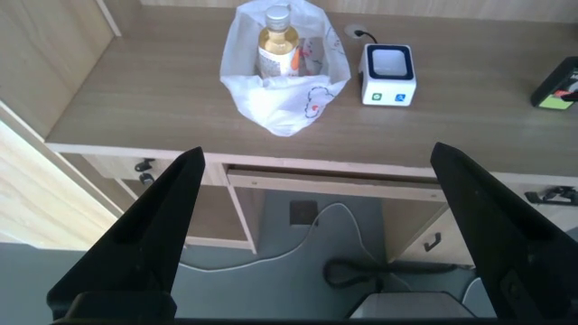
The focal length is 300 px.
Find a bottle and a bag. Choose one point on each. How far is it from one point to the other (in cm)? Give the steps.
Bottle: pixel (277, 35), depth ≈ 48.6 cm
Bag: pixel (282, 102), depth ≈ 50.3 cm
Offset across the image ≈ 10.5 cm
Depth offset = 50.3 - 48.6 = 1.7 cm
Distance = √(offset across the image² + depth offset²) = √(10.5² + 1.7²) = 10.6 cm
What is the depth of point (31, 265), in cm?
116.2
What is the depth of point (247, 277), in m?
1.12
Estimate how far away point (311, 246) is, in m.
1.17
